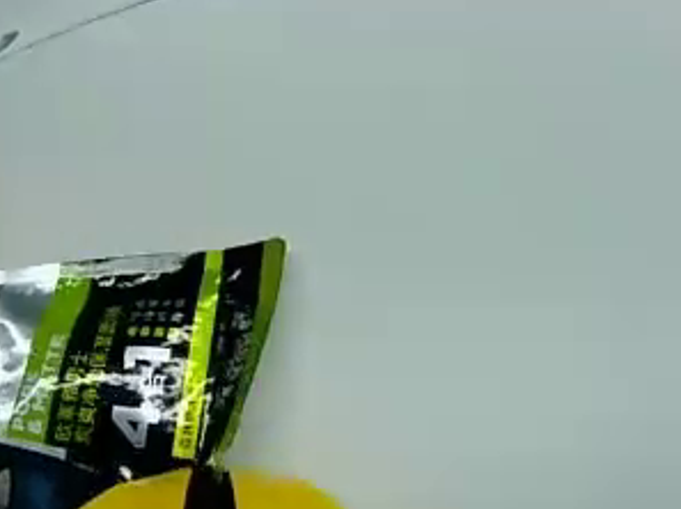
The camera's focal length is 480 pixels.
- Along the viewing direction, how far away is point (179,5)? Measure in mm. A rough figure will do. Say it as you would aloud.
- two hundred eighty-seven millimetres
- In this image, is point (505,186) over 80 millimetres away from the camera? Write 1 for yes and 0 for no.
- 1
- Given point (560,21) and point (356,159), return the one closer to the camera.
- point (356,159)
